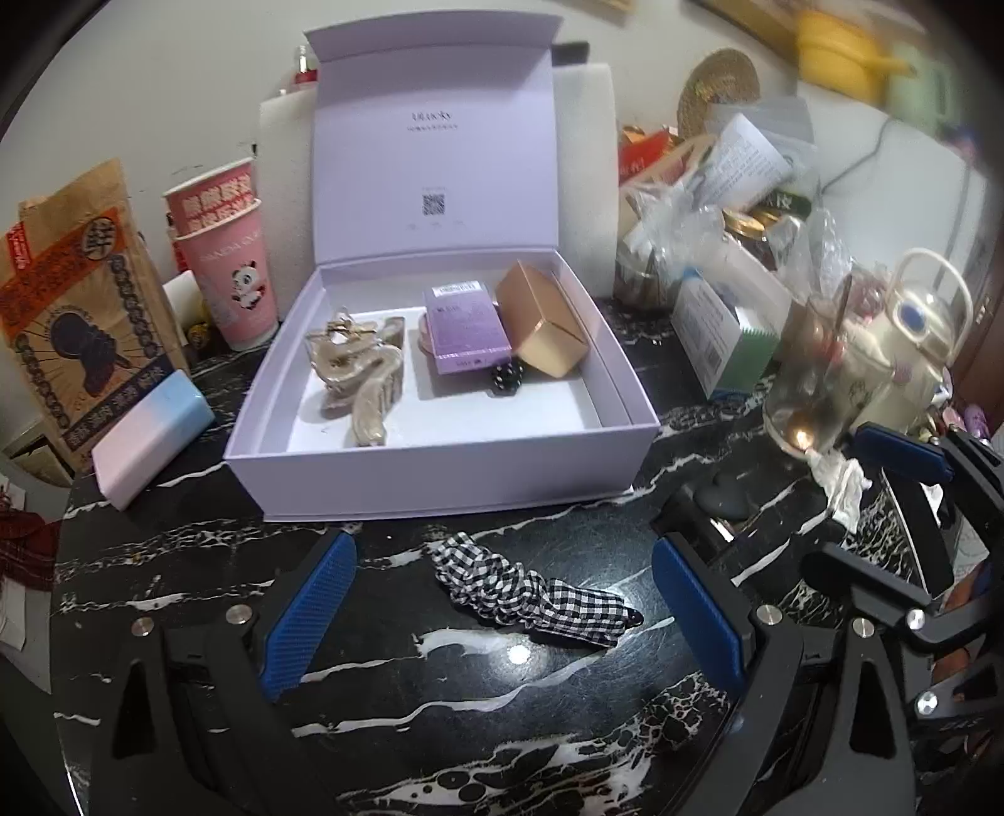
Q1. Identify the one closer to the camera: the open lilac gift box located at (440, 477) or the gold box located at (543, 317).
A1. I'd say the open lilac gift box.

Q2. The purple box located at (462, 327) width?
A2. About 52 millimetres.

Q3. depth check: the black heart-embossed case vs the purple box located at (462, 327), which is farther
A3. The purple box lies farther out.

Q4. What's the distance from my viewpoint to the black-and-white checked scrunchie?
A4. 157 millimetres from the camera.

